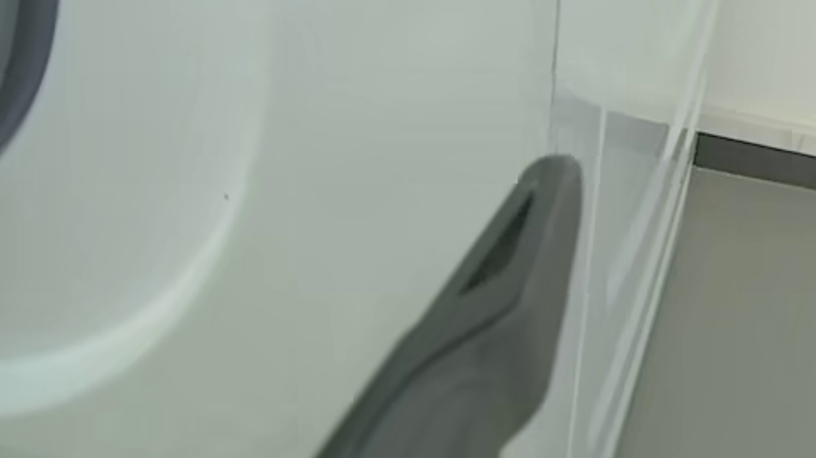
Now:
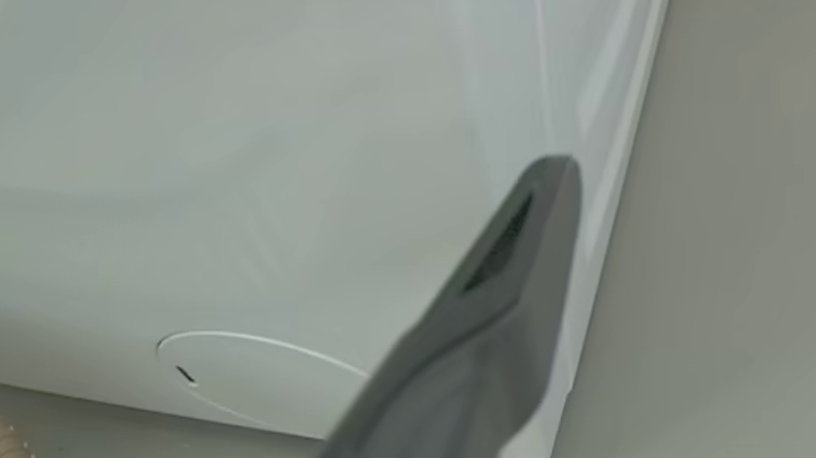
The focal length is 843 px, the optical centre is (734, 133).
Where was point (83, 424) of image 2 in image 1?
out of view
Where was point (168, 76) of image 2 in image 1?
[264, 410]
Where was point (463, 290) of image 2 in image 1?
on the gripper
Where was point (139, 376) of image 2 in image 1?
out of view
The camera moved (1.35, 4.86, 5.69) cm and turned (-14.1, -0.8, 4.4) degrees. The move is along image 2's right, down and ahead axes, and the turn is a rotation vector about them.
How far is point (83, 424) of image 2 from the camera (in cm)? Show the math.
Same point in image 1: out of view, so can't triangulate
Estimated depth ≈ 43.9 cm
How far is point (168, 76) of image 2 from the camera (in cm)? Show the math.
Same point in image 1: (264, 410)
Lens distortion: small
With the camera's turn undone = (264, 410) rotated by (14.1, 0.8, -4.4) degrees = (317, 224)
Parallax in x = 317 - 168 = 149 px
Pixels from centre = 317 - 734 = -417 px
Depth = (focal length · move right - pixels from centre · move ahead) / parallax = (843 · 1.35 - (-417) · 5.69) / 149 = (1138.05 - (-2372.73)) / 149 = 3510.78 / 149 = 23.6 cm
